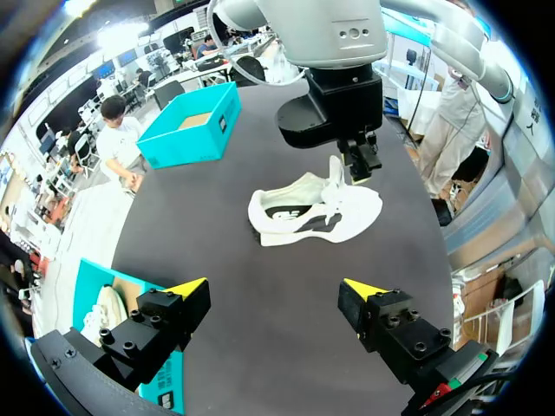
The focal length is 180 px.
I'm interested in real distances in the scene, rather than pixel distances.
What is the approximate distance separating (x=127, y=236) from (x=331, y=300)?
1.971 feet

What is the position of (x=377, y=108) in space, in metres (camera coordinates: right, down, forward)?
(0.101, -0.103, 0.141)

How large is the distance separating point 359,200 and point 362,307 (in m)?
0.312

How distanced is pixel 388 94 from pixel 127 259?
401.8 centimetres

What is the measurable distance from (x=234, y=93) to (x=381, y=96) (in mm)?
679

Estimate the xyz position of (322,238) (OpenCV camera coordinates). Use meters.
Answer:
(0.100, 0.058, 0.386)

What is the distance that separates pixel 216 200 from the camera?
467 mm

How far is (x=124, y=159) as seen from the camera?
107.6 centimetres

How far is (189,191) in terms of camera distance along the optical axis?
494 millimetres

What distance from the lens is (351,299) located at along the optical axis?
87 millimetres

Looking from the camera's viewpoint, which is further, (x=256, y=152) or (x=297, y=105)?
(x=256, y=152)

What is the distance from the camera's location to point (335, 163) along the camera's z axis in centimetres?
30.2

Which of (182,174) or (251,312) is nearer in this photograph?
(251,312)

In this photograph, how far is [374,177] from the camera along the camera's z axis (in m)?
0.459

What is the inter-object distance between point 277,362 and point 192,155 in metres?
0.603

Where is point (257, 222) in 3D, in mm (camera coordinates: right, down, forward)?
(-34, 19, 333)

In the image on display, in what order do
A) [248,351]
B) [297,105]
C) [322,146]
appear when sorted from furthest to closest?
[322,146] → [248,351] → [297,105]

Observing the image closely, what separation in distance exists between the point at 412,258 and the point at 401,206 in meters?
0.143

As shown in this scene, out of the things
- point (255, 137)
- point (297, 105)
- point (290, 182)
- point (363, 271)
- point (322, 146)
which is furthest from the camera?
point (255, 137)

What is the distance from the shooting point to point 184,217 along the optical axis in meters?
0.449

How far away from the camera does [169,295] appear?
0.069 m

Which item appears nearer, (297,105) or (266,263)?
(297,105)

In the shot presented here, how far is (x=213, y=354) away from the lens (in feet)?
0.893
